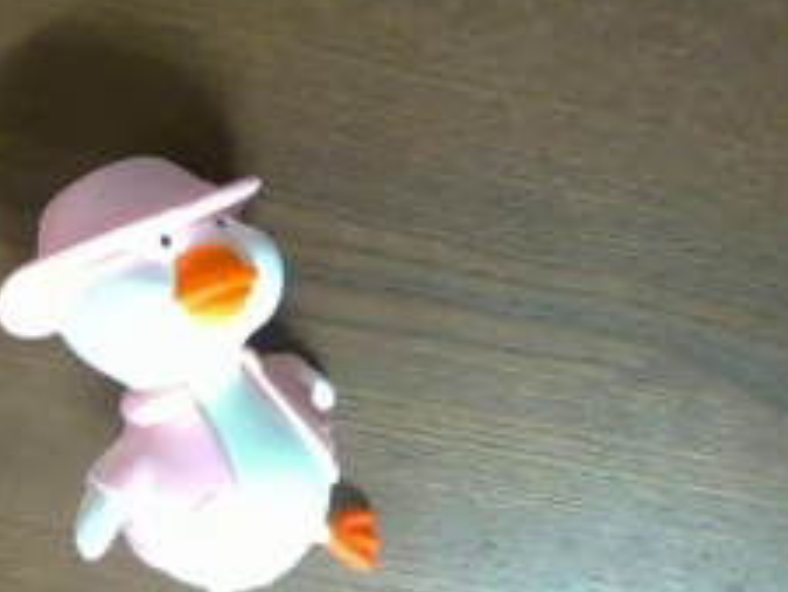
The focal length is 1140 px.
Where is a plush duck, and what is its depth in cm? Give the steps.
Position in the image: (148, 281)
Opposite edges: (103, 171), (248, 591)
Size in pixels = √((248 − 103)² + (591 − 171)²) = 444 px
Real size ≈ 10.4 cm
Distance from the camera = focal length × real size / size in pixels = 1140 × 10.4 / 444 = 26.7 cm
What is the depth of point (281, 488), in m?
0.262
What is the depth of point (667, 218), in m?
0.308
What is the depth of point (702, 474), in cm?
31.8
